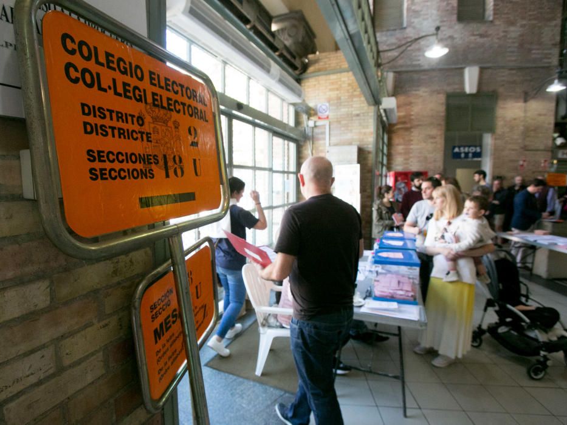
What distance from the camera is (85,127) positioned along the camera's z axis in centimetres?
54

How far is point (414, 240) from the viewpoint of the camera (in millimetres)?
3747

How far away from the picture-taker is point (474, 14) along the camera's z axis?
936 centimetres

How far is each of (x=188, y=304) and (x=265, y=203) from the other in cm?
553

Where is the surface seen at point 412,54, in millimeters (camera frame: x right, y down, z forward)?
(3988, -4891, 9395)

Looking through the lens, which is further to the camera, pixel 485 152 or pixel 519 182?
pixel 485 152

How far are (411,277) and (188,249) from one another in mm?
2163

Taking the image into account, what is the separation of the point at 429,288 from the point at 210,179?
2.75 metres

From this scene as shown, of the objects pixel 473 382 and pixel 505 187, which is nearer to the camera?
pixel 473 382

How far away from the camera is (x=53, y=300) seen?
682mm

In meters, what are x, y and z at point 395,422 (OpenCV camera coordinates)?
(0.80, 1.51, 2.18)

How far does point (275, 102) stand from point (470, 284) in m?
5.52

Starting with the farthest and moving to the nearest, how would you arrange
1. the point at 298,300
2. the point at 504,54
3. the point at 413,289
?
the point at 504,54 > the point at 413,289 > the point at 298,300

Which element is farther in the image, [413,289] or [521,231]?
[521,231]

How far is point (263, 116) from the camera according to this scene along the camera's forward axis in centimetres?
541

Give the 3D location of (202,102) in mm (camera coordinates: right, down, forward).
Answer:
(-235, -320, 872)

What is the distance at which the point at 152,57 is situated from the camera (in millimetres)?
717

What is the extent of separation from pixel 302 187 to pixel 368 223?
609 cm

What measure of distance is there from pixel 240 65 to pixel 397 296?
3.93 m

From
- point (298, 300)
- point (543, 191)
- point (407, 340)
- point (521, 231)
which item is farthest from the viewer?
point (543, 191)

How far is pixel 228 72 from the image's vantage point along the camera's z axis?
194 inches

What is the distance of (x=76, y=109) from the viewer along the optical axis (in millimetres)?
526

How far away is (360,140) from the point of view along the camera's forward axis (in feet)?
23.8
